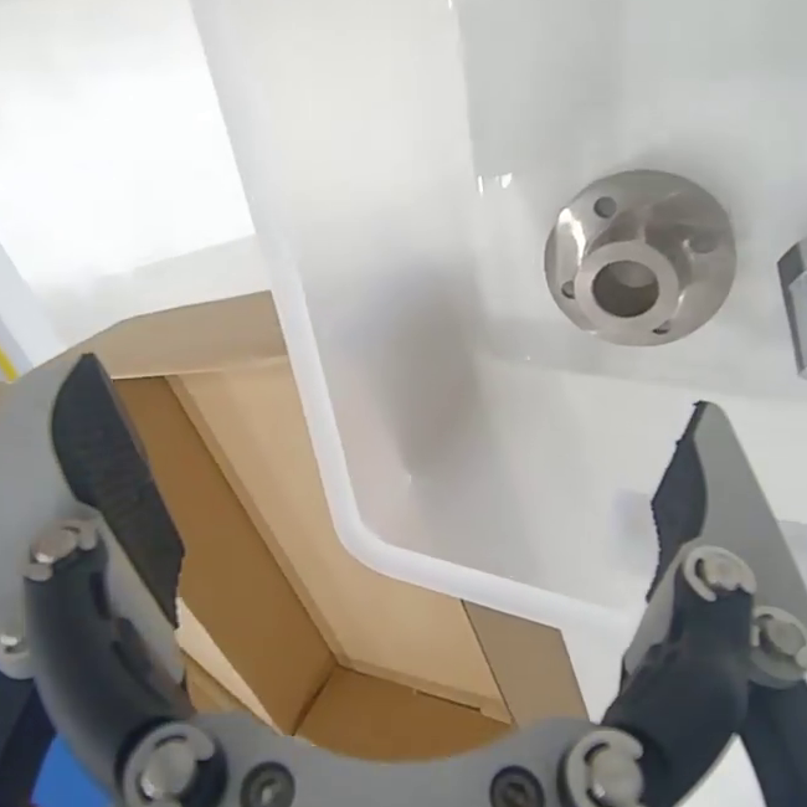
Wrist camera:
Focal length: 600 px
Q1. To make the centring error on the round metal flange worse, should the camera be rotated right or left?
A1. left

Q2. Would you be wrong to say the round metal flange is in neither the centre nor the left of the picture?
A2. no

